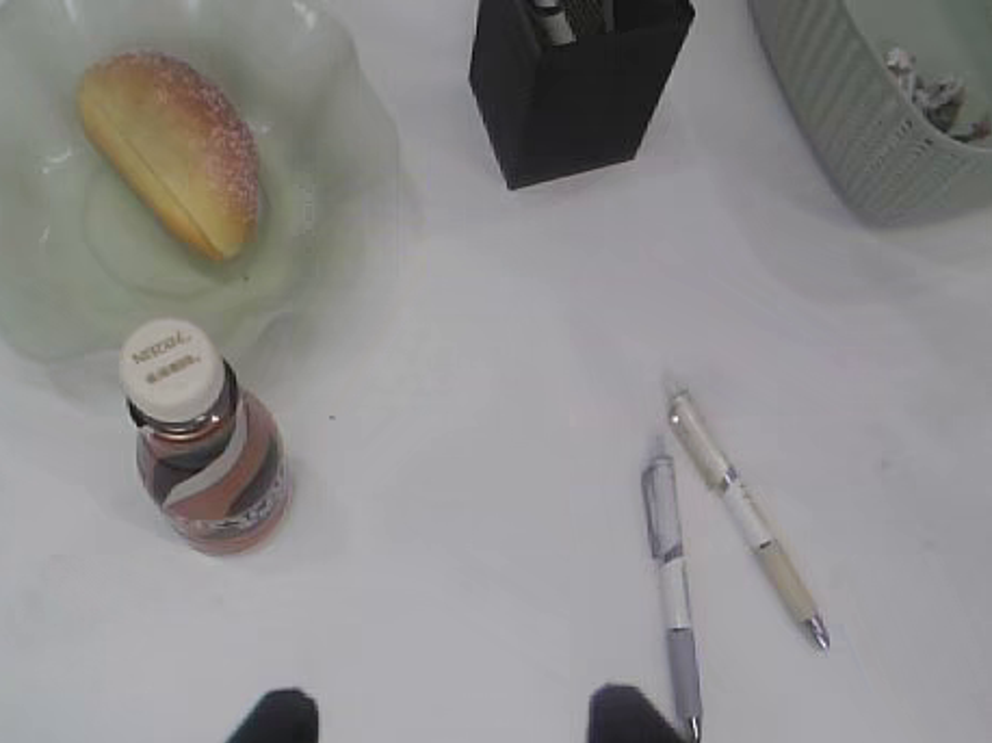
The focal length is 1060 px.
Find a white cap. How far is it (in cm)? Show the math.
Pixel: (167, 367)
Edges: (133, 334), (208, 409)
Span in the image = √((208 − 133)² + (409 − 334)²) = 106 px
Real span ≈ 3.4 cm
Depth = focal length × real span / span in the image = 1060 × 3.4 / 106 = 34.0 cm
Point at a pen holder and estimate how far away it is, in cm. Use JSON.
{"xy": [568, 109], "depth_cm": 50.0}
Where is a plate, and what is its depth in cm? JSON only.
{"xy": [20, 206], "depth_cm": 51.8}
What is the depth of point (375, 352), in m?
0.528
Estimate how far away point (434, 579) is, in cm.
49.7
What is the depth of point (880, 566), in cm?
51.2
